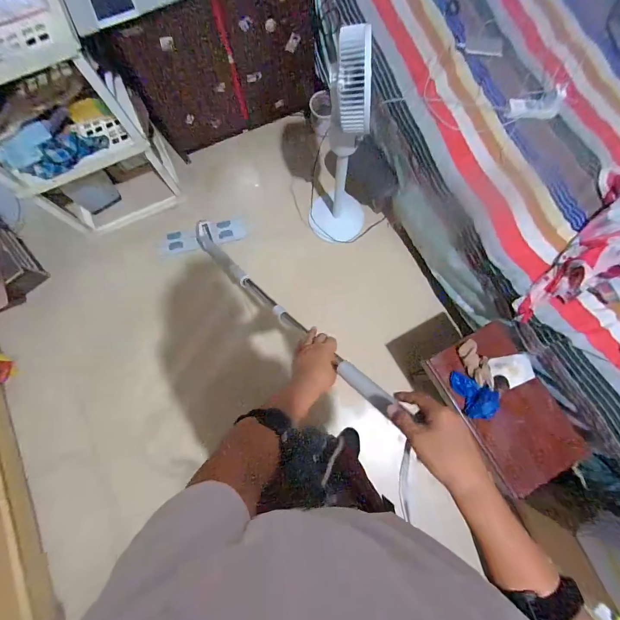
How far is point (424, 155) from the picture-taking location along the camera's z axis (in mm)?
1086

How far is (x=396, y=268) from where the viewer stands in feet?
5.154

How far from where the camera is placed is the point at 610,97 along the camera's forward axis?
1.067 metres

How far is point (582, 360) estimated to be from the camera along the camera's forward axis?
0.886 meters

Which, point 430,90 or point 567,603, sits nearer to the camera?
point 567,603

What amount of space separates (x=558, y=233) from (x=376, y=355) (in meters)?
1.025

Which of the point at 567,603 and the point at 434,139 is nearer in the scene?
the point at 567,603

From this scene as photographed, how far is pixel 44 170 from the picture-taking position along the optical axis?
1118 mm

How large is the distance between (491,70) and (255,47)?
0.898 meters

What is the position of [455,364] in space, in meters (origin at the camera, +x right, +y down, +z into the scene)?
(0.451, 0.169, 0.975)

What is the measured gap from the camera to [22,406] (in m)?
1.294

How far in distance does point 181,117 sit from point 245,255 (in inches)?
26.33

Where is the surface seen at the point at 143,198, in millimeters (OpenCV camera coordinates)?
(-878, -586, 1661)

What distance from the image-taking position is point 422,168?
1119 millimetres

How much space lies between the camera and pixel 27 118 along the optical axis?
109.6 cm

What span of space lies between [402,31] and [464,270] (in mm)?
909

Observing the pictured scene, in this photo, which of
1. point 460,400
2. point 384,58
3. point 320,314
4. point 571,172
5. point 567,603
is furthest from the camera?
point 320,314

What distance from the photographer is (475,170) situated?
103.8 cm

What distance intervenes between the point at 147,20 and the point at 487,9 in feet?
3.967

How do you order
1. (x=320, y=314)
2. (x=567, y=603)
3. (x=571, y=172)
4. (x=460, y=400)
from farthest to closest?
(x=320, y=314), (x=571, y=172), (x=460, y=400), (x=567, y=603)

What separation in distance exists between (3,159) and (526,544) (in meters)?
1.707

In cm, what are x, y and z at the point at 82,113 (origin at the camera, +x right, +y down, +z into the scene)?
(-84.9, -73.3, 117.6)

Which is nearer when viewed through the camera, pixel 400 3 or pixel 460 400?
pixel 460 400
